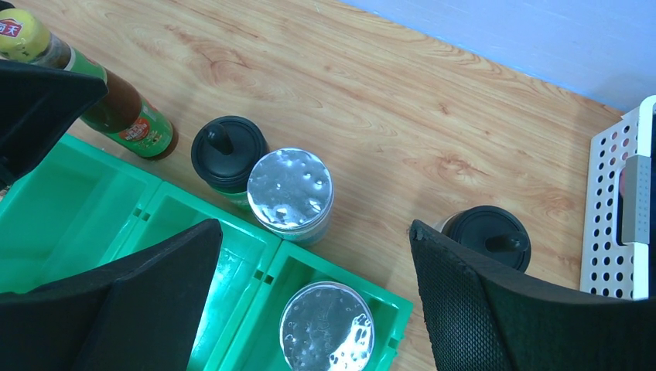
- So is the shaker at column 228, row 147 left of the fingers, or right of them?
= left
- Estimate how much forward motion is left before the fingertips draw level with the shaker at column 228, row 147. Use centimeters. Digits only.
= 10.6
- How far is the white basket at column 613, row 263 from the end effector fingertips? Use centimeters. Digits only.
= 31.6
